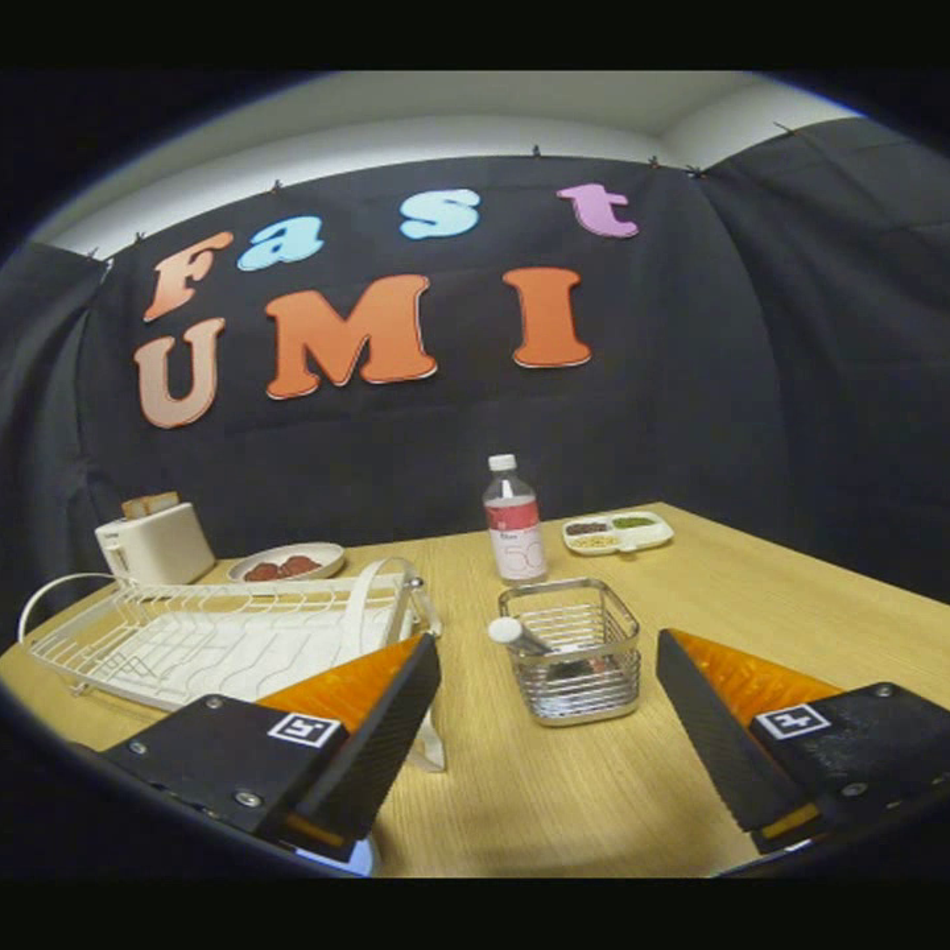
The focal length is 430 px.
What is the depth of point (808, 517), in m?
0.823
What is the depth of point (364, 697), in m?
0.101
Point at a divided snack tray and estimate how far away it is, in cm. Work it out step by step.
Pixel: (616, 532)
Endpoints: (564, 541), (670, 526)
Span in the image = √((670 - 564)² + (541 - 526)²) = 107 px
Actual span ≈ 15.5 cm
Depth = focal length × actual span / span in the image = 430 × 15.5 / 107 = 62.3 cm
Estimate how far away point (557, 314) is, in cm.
77.1
